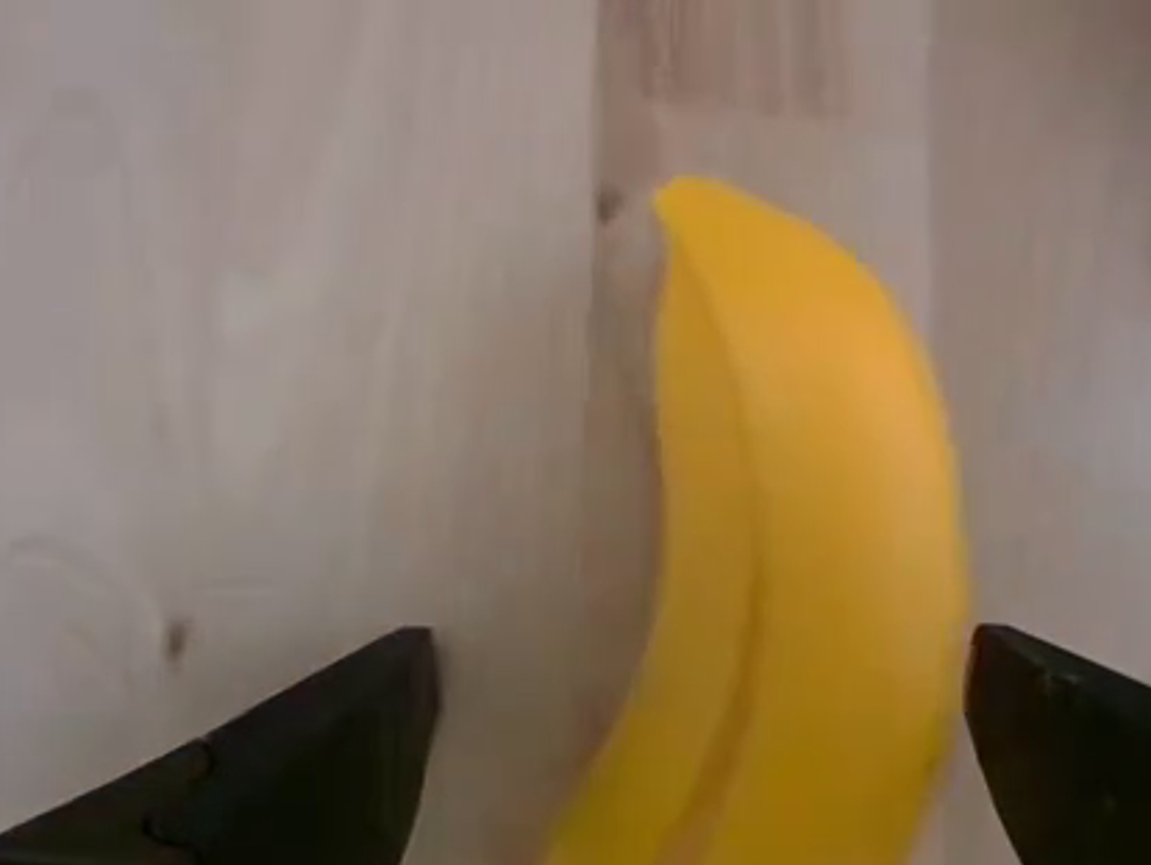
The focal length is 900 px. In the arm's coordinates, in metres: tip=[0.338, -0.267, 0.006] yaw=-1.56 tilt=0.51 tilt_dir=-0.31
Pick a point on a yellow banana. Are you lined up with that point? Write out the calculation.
Yellow banana: pixel (777, 602)
Where the gripper would land: (675, 666)
Error right in the image ≈ 0.003 m
Error up in the image ≈ 0.007 m
Image right, in the arm's axes = (cos(yaw), sin(yaw)) = (cos(-1.56), sin(-1.56)) = (0.011, -1.000)
Image up, in the arm's axes = (-sin(yaw), cos(yaw)) = (1.000, 0.011)
Move = error right * image right + error up * image up = 0.003 * (0.011, -1.000) + 0.007 * (1.000, 0.011) = (0.007, -0.003) m
New position = tip + move = (0.338, -0.267) + (0.007, -0.003) = (0.345, -0.270) m
Length of the move = sqrt(0.007^2 + (-0.003)^2) = 0.008 m
Lined up (within 0.02 m)? 0.008 < 0.02, so yes
